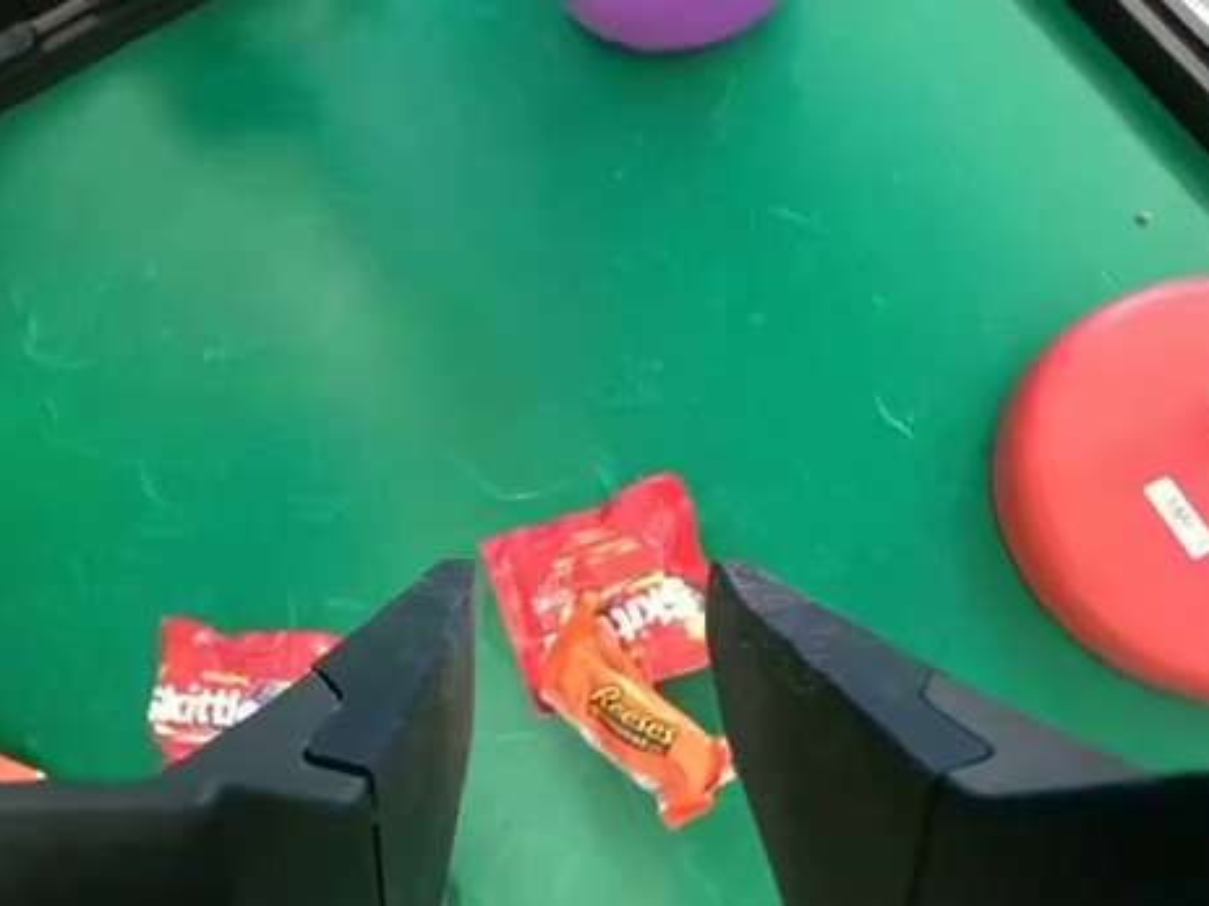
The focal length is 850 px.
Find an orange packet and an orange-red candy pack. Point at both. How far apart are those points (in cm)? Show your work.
Orange packet: pixel (599, 693), depth ≈ 29.4 cm
Orange-red candy pack: pixel (617, 549), depth ≈ 32.0 cm
Gap in the image plane ≈ 4.8 cm
Depth gap = 32.0 - 29.4 = 2.6 cm
Total distance = √(gap in the image plane² + depth gap²) = √(4.8² + 2.6²) = 5.5 cm
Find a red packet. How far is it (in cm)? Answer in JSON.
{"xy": [220, 674], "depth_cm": 33.2}
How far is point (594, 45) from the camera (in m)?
0.40
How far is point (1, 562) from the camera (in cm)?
37.5
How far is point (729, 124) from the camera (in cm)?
37.4
